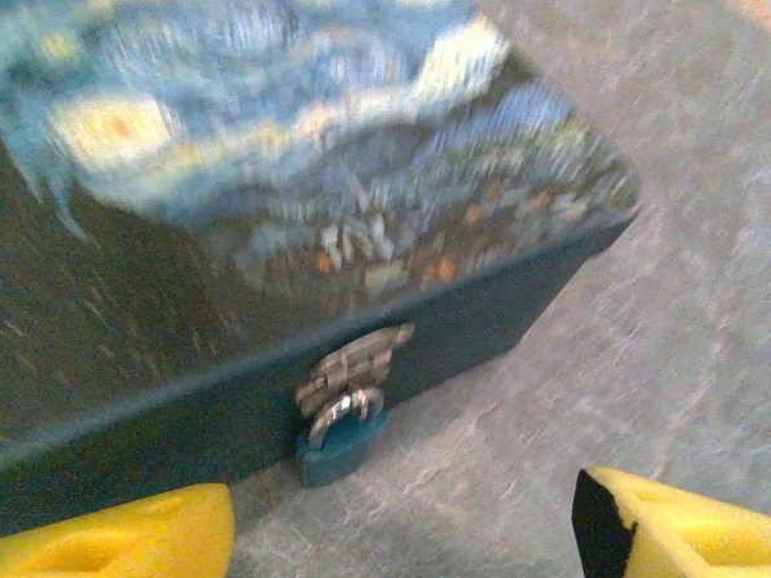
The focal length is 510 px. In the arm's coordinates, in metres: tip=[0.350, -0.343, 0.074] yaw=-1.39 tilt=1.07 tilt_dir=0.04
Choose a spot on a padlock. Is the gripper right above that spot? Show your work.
Padlock: pixel (336, 446)
Spot straight below the gripper: (355, 546)
Error right in the picture ~ -0.010 m
Error up in the picture ~ 0.019 m
Picture right, in the arm's axes = (cos(yaw), sin(yaw)) = (cos(-1.39), sin(-1.39)) = (0.180, -0.984)
Picture up, in the arm's axes = (-sin(yaw), cos(yaw)) = (0.984, 0.180)
Move = error right * picture right + error up * picture up = -0.010 * (0.180, -0.984) + 0.019 * (0.984, 0.180) = (0.017, 0.013) m
Target = tip + move = (0.350, -0.343) + (0.017, 0.013) = (0.367, -0.330) m
Length of the move = sqrt(0.017**2 + 0.013**2) = 0.021 m
Lined up (within 0.02 m)? 0.021 >= 0.02, so no
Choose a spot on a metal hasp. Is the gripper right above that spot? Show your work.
Metal hasp: pixel (357, 363)
Spot straight below the gripper: (355, 546)
Error right in the picture ~ -0.010 m
Error up in the picture ~ 0.024 m
Picture right, in the arm's axes = (cos(yaw), sin(yaw)) = (cos(-1.39), sin(-1.39)) = (0.180, -0.984)
Picture up, in the arm's axes = (-sin(yaw), cos(yaw)) = (0.984, 0.180)
Move = error right * picture right + error up * picture up = -0.010 * (0.180, -0.984) + 0.024 * (0.984, 0.180) = (0.022, 0.014) m
Target = tip + move = (0.350, -0.343) + (0.022, 0.014) = (0.372, -0.329) m
Length of the move = sqrt(0.022**2 + 0.014**2) = 0.026 m
Lined up (within 0.02 m)? 0.026 >= 0.02, so no
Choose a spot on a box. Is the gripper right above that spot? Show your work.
Box: pixel (313, 167)
Spot straight below the gripper: (355, 546)
Error right in the picture ~ -0.024 m
Error up in the picture ~ 0.060 m
Picture right, in the arm's axes = (cos(yaw), sin(yaw)) = (cos(-1.39), sin(-1.39)) = (0.180, -0.984)
Picture up, in the arm's axes = (-sin(yaw), cos(yaw)) = (0.984, 0.180)
Move = error right * picture right + error up * picture up = -0.024 * (0.180, -0.984) + 0.060 * (0.984, 0.180) = (0.055, 0.034) m
Target = tip + move = (0.350, -0.343) + (0.055, 0.034) = (0.405, -0.309) m
Length of the move = sqrt(0.055**2 + 0.034**2) = 0.065 m
Lined up (within 0.02 m)? 0.065 >= 0.02, so no
